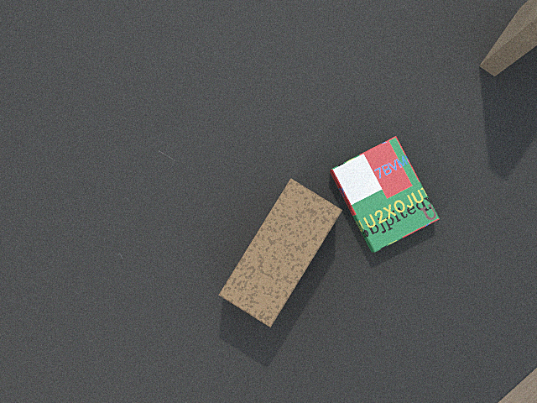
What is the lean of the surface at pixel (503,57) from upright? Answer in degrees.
0
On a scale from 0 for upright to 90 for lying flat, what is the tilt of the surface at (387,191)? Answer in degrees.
90
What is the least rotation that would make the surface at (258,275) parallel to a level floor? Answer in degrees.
0
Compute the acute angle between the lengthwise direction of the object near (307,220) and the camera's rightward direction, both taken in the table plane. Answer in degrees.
58
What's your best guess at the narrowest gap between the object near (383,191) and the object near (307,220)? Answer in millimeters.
9
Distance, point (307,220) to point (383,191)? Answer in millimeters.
63
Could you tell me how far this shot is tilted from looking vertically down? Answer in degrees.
3
